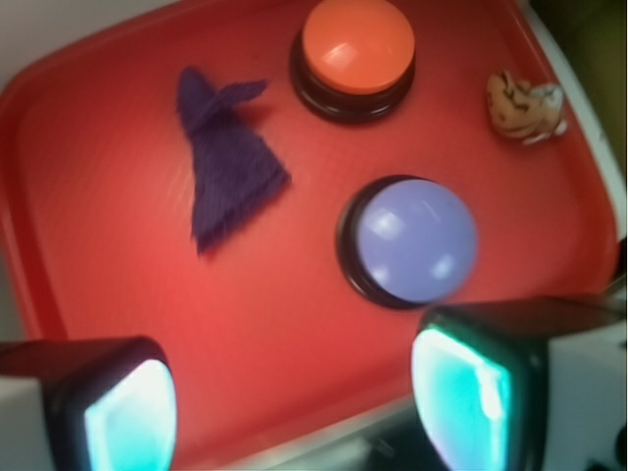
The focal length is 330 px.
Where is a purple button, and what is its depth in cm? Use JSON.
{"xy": [416, 240], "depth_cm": 18.6}
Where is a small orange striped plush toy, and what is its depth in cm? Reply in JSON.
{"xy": [525, 106], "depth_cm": 20.2}
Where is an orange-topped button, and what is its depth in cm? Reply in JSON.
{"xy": [356, 50], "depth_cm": 19.0}
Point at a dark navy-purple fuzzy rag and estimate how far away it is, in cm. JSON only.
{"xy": [228, 166], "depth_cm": 20.8}
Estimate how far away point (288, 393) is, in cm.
20.5
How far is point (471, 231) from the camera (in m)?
0.191
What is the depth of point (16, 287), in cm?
19.0
